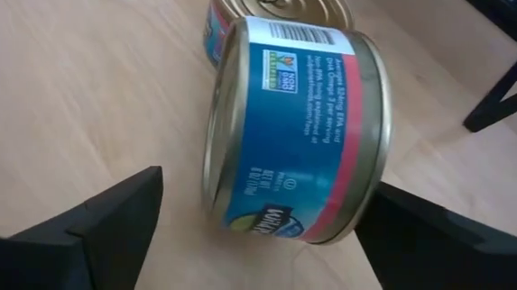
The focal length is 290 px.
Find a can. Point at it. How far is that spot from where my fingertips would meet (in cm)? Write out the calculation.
Where the fingertips would meet: pixel (257, 179), depth ≈ 10.9 cm
Can: pixel (299, 133), depth ≈ 7.8 cm
Ahead = object depth − fingertip depth = 7.8 − 10.9 = -3.1 cm
Right of the fingertips ≈ 0.8 cm
Down from the fingertips ≈ -1.7 cm
Total distance = √(ahead² + right² + down²) = √((-3.1)² + 0.8² + (-1.7)²) = 3.6 cm
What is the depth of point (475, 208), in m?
0.189
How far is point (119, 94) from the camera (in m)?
0.154
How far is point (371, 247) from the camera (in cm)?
8.9
